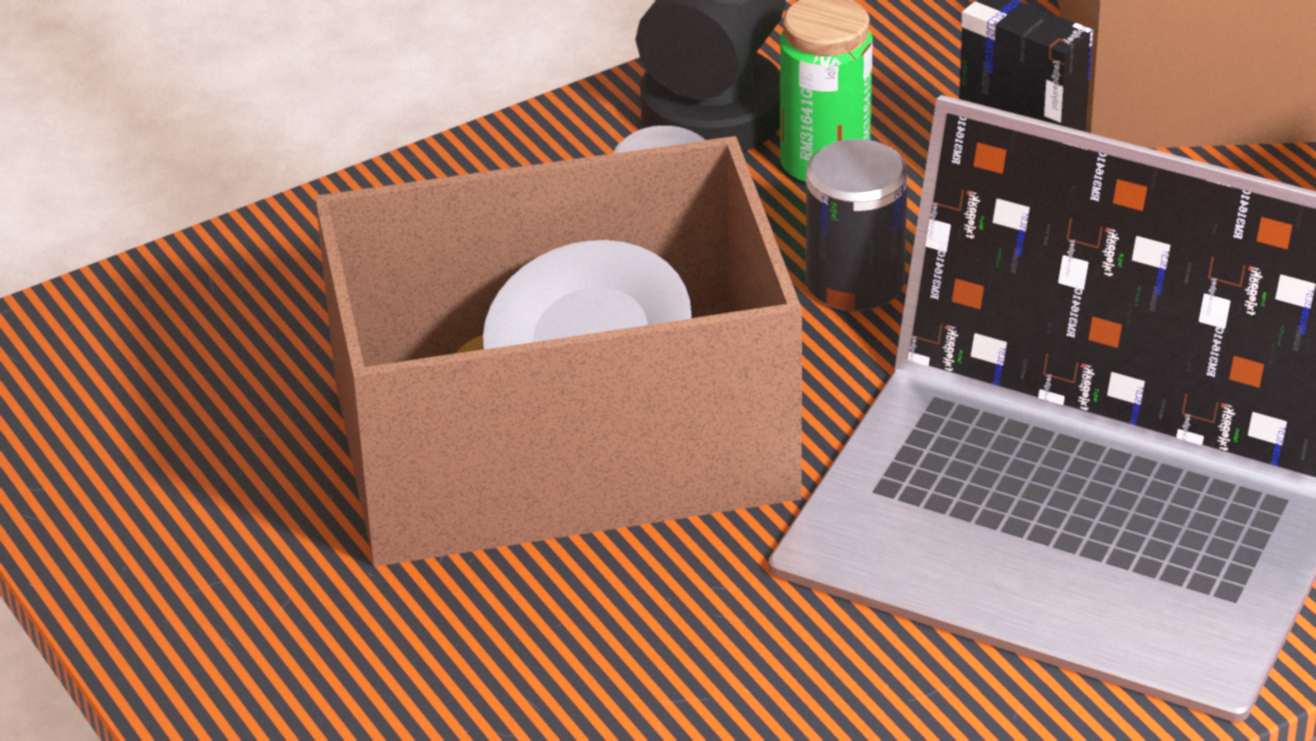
Prompt: Are the camera and the laptop near (1088,416) separated by more than 300 centimetres? True or false?
Response: false

Prompt: Camera-to-jar near (823,79) range? (in cm) Round it.
Response: It's roughly 259 centimetres from the lens.

Prompt: Based on this photo, what's the distance between the point at (989,270) and the can near (855,225)? (in cm) Round it.
Response: Roughly 12 centimetres in a straight line.

Prompt: Please determine how far apart the jar near (823,79) and the point at (676,84) are. (in cm) Round it.
Response: Roughly 13 centimetres.

